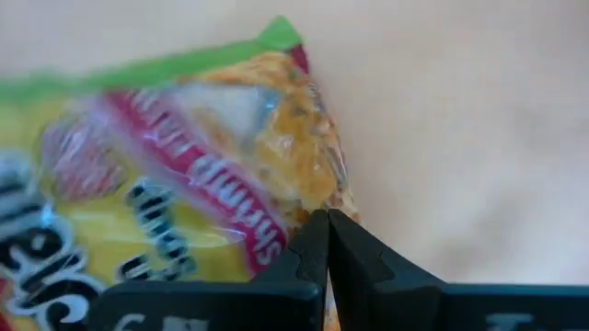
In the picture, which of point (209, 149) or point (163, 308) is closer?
point (163, 308)

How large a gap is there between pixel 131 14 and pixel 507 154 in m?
0.187

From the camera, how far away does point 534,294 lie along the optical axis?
3.5 centimetres

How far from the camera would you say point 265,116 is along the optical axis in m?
0.109

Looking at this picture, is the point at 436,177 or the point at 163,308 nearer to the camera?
the point at 163,308

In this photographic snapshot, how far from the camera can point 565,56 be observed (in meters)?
0.137

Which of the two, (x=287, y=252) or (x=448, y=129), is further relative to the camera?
(x=448, y=129)

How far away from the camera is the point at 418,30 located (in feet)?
0.436

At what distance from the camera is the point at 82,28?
5.04 inches

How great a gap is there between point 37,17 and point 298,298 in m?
0.165

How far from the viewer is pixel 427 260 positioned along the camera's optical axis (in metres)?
0.156

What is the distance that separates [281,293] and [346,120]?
11.4 centimetres

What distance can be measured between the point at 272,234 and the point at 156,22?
0.104 metres

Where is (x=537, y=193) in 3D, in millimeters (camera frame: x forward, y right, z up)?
(151, 123, -13)

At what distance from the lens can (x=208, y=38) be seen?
5.14 inches

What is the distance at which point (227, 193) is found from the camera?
10.9 centimetres

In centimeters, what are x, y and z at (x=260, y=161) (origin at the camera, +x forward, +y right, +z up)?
(10.9, -1.3, 0.3)

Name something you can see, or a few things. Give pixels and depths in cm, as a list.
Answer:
- green-and-pink Maruchan noodle packet (166, 155): 10.6 cm
